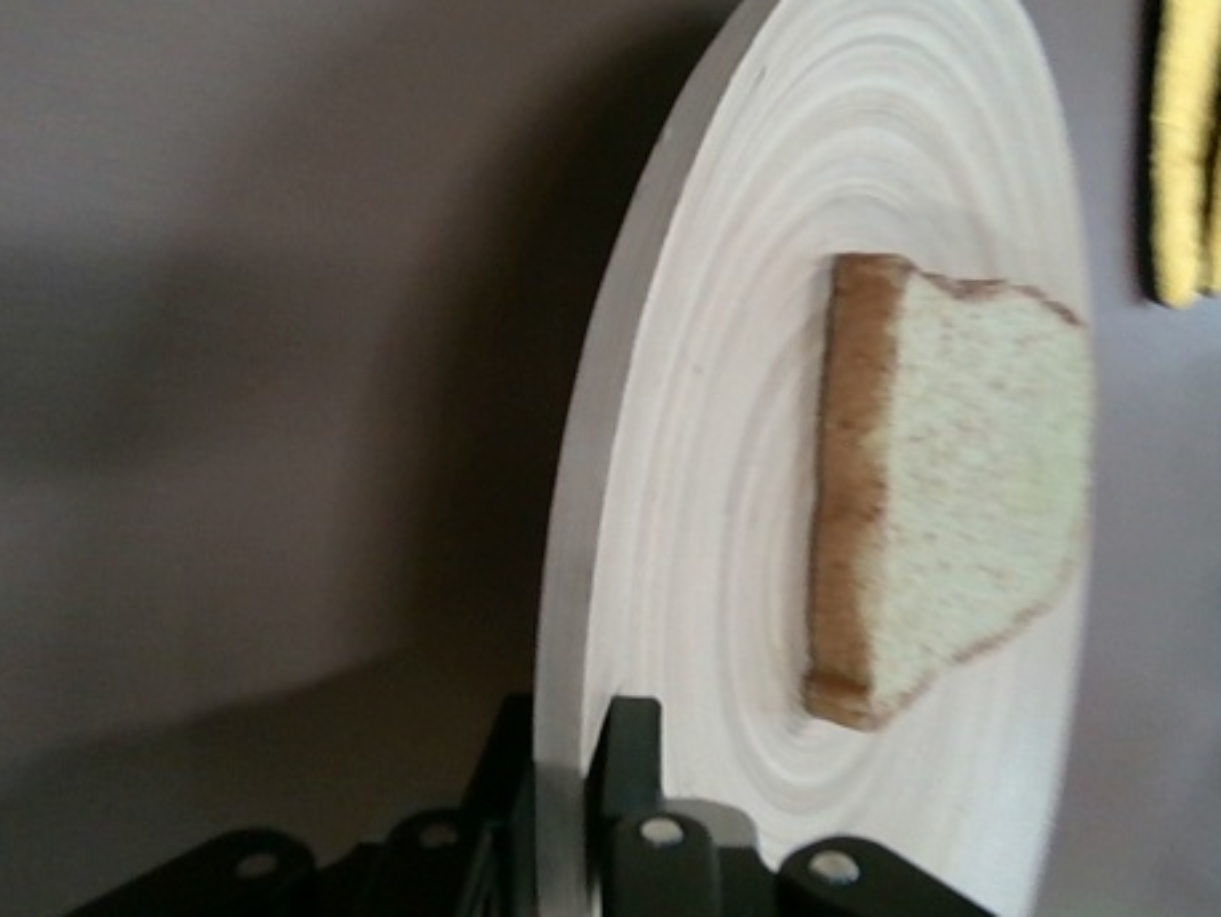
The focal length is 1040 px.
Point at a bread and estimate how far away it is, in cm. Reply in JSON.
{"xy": [955, 379], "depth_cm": 26.8}
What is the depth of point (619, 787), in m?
0.13
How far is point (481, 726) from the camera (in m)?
0.20
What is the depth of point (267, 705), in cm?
16.6
